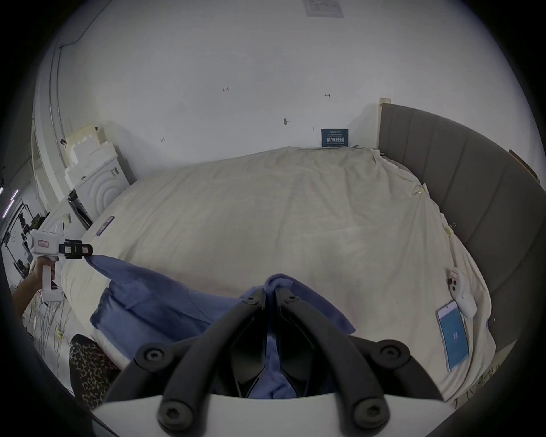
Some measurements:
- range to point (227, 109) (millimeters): 865
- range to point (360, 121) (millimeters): 812
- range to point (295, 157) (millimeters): 811
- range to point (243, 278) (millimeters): 337
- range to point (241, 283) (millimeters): 329
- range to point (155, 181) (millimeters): 977
